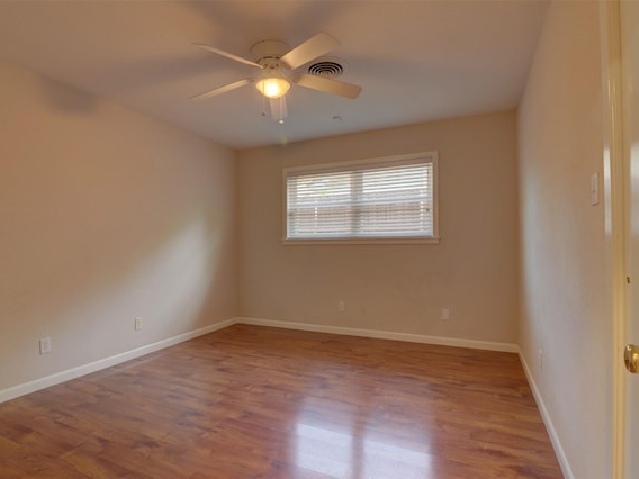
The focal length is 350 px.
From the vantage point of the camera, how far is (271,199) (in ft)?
15.8

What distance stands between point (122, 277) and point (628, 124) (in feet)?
12.1

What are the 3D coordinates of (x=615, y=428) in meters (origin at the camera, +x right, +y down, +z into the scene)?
(0.76, 0.49, 0.93)

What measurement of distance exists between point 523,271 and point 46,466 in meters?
3.69

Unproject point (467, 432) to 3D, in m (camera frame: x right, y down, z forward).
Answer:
(0.87, 1.14, 2.10)

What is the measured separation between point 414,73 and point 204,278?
3.29 m

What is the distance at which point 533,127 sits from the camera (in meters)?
2.59

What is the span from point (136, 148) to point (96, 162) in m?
0.48

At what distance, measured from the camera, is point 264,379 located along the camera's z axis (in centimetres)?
289

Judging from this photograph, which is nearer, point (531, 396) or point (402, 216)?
point (531, 396)

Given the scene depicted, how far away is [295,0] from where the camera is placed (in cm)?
194

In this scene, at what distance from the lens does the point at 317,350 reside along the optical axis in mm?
3702

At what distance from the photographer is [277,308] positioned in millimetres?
4739

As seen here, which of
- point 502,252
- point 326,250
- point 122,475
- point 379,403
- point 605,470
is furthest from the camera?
point 326,250

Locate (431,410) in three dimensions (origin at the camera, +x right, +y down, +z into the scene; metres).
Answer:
(0.75, 1.15, 2.37)

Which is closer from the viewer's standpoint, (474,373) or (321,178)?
(474,373)

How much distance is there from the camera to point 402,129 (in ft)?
13.5

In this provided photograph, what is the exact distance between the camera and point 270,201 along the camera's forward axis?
4809 mm

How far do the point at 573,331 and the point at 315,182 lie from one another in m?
3.43

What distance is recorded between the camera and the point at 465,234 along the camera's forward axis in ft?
12.6

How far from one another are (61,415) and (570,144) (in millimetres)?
3303

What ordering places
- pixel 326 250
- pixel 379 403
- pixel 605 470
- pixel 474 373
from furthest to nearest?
pixel 326 250, pixel 474 373, pixel 379 403, pixel 605 470

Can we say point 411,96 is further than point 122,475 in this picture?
Yes
